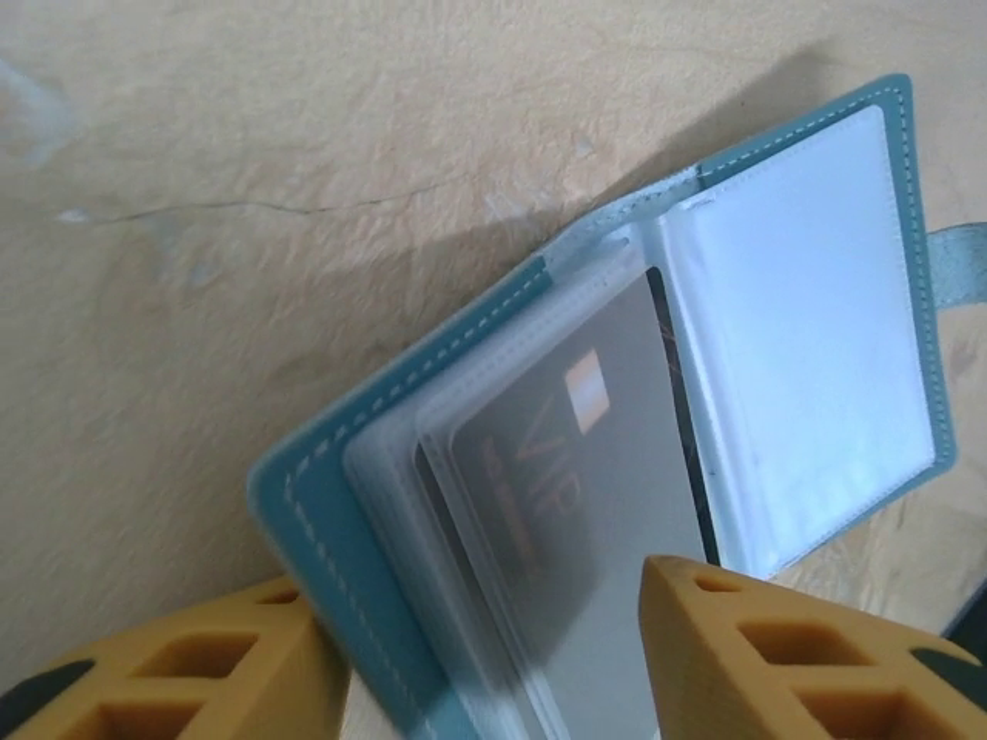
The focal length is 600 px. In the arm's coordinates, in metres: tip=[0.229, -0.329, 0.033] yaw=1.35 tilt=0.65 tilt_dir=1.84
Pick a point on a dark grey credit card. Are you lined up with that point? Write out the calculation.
Dark grey credit card: at (579, 494)
Where the gripper would land if lowered straight down: (492, 585)
Offset right in the picture ≈ 0.013 m
Offset up in the picture ≈ 0.013 m
Picture right, in the arm's axes = (cos(yaw), sin(yaw)) = (cos(1.35), sin(1.35)) = (0.219, 0.976)
Picture up, in the arm's axes = (-sin(yaw), cos(yaw)) = (-0.976, 0.219)
Move = offset right · picture right + offset up · picture up = 0.013 · (0.219, 0.976) + 0.013 · (-0.976, 0.219) = (-0.010, 0.016) m
Goal = tip + move = (0.229, -0.329) + (-0.010, 0.016) = (0.219, -0.313) m
Distance to move = √((-0.010)² + 0.016²) = 0.019 m
Lined up (within 0.02 m)? 0.019 < 0.02, so yes
